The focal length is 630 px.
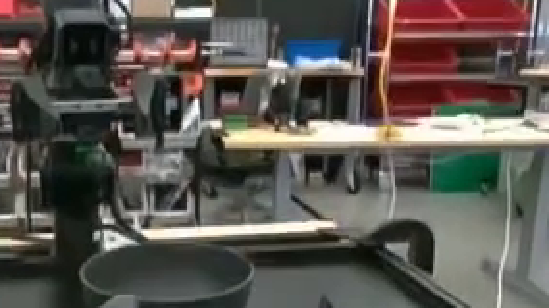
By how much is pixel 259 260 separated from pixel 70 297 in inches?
9.55

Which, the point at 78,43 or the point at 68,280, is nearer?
the point at 78,43

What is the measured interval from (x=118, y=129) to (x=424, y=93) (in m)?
3.823

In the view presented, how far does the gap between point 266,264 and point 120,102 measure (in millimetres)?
299

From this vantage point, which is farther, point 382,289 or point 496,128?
point 496,128

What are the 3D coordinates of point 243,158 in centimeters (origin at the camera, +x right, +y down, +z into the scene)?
(-16.4, 2.7, 316.0)

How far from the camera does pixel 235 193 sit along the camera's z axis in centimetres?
345.8

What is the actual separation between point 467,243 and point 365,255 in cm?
304.8

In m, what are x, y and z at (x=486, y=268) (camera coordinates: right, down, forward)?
(1.039, 0.581, 3.293)

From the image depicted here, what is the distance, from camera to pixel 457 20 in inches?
167.18

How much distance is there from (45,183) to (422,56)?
3.814 metres

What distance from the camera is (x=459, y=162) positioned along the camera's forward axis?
4664 mm

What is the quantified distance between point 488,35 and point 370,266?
3.820 metres

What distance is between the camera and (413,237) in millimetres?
835

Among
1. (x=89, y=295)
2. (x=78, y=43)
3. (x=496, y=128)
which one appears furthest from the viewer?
(x=496, y=128)

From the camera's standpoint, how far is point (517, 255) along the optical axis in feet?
11.483

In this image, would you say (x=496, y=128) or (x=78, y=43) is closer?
(x=78, y=43)

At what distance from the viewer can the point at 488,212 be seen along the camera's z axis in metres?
4.288

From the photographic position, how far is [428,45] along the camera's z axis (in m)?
4.275

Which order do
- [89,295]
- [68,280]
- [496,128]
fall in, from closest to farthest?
1. [89,295]
2. [68,280]
3. [496,128]

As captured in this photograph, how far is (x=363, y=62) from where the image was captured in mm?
4134

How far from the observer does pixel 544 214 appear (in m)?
3.068

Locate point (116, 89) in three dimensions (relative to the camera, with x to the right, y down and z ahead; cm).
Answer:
(-15.2, -6.2, 59.1)
